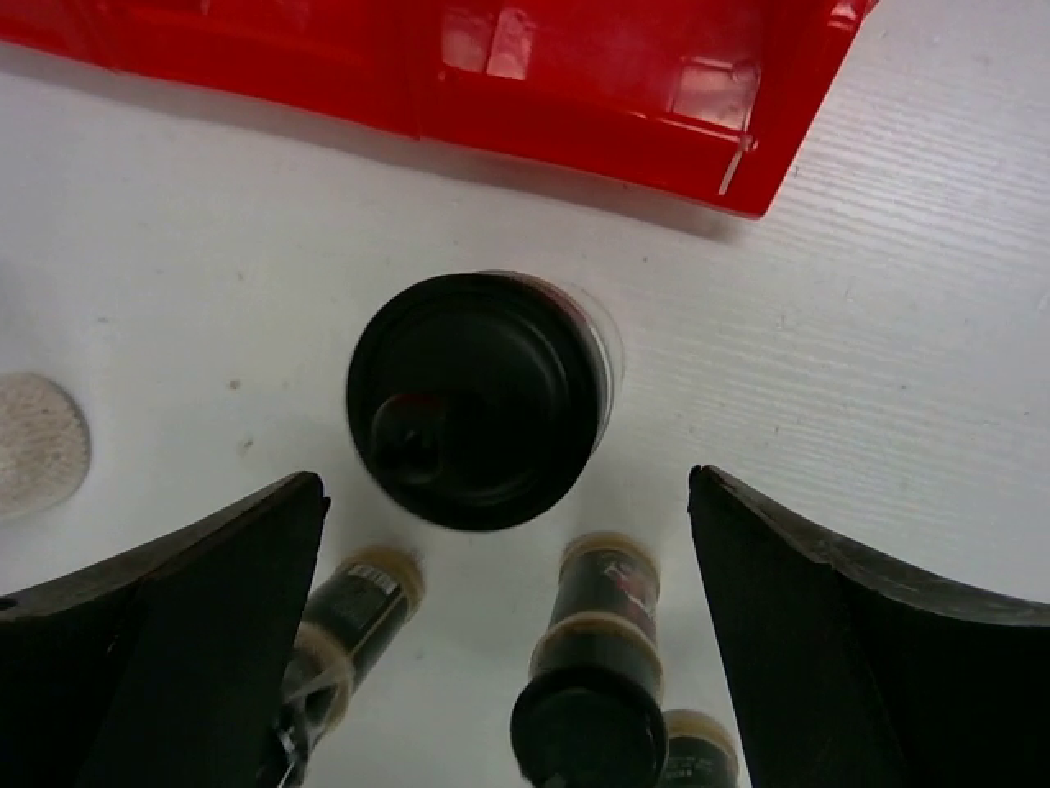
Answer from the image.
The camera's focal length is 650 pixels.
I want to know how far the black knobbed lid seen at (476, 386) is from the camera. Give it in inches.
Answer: 5.4
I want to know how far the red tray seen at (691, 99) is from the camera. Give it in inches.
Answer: 8.9
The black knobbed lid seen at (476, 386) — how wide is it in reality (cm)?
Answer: 5.9
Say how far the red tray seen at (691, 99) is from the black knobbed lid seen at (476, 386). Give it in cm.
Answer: 15.3
